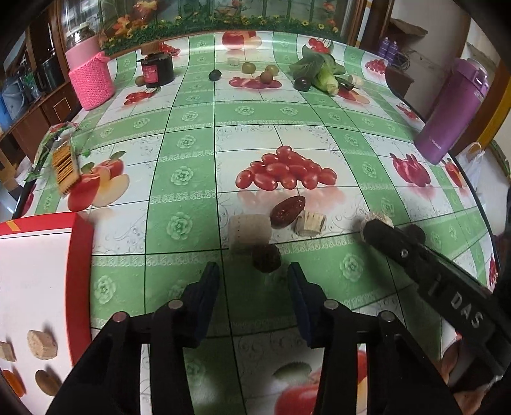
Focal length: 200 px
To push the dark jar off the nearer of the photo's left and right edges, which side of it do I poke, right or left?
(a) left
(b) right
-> b
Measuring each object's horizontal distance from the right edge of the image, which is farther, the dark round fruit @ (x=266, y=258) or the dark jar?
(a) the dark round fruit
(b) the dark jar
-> b
